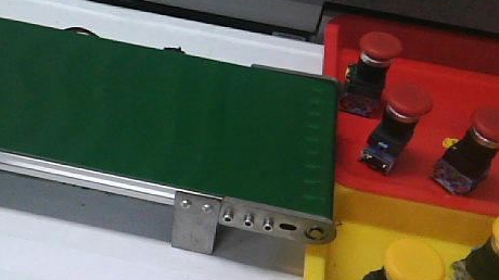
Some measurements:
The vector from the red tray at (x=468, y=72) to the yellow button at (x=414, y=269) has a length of 35.4 cm.
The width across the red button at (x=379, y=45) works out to 3.6 cm.
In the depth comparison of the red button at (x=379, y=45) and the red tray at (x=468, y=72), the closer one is the red button.
